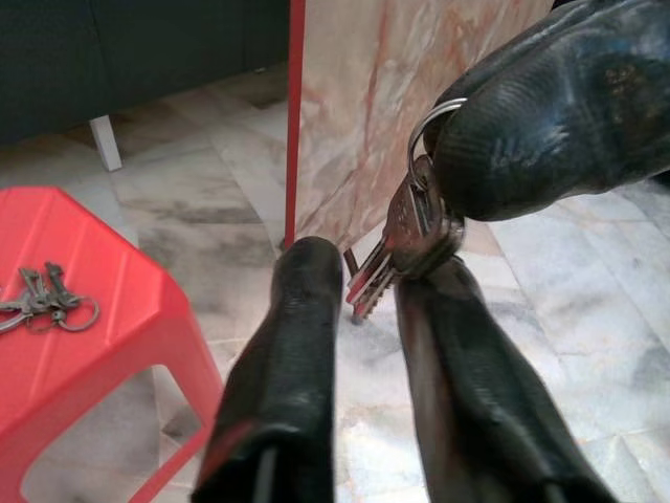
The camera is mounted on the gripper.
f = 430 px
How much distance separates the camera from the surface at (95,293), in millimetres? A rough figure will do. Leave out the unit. 413
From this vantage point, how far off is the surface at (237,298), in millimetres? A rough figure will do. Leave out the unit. 933
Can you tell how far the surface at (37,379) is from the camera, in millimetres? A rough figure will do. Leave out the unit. 354
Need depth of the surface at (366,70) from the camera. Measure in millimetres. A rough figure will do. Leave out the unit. 521
